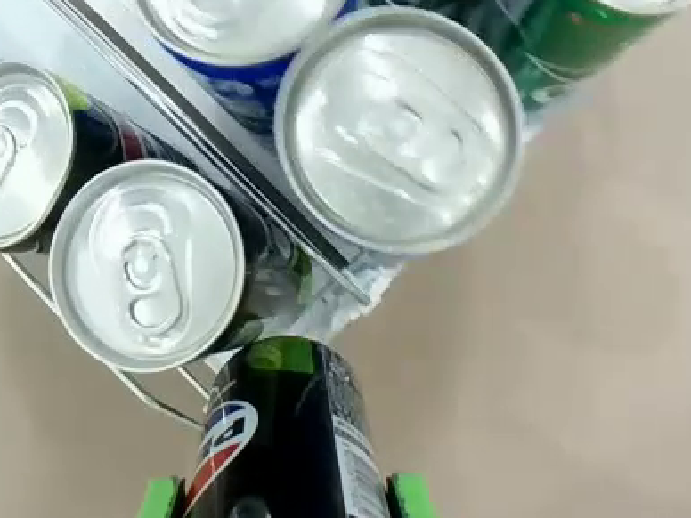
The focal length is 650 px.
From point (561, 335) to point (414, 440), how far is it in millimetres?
81

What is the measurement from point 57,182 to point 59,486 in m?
0.204

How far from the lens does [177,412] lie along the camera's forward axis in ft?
0.917

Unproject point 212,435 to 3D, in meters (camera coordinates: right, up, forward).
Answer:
(-0.032, -0.043, 0.151)

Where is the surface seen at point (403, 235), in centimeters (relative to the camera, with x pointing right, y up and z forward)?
(1.2, 0.5, 13.6)

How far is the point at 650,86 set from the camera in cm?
27.2

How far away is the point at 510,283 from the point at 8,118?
8.26 inches

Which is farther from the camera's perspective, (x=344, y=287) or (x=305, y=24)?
(x=344, y=287)

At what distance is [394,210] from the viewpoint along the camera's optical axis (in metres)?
0.135

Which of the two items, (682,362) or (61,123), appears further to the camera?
(682,362)

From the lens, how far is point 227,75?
0.466 feet

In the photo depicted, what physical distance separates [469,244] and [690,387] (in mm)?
131

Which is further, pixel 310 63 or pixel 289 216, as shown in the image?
pixel 289 216

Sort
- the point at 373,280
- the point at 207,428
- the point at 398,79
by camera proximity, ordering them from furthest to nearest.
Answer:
the point at 373,280 → the point at 207,428 → the point at 398,79

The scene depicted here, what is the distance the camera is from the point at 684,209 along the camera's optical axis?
27.3 cm

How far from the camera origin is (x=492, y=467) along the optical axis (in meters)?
0.277

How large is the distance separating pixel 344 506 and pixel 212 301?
5.5 centimetres

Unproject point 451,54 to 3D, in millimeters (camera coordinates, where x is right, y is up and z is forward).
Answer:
(23, 44, 132)

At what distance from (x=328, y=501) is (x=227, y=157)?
0.185 meters

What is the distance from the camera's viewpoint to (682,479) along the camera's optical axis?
0.275 metres

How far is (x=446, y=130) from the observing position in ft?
0.439

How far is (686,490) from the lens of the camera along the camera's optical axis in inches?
10.83

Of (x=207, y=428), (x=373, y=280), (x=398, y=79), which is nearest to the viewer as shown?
(x=398, y=79)
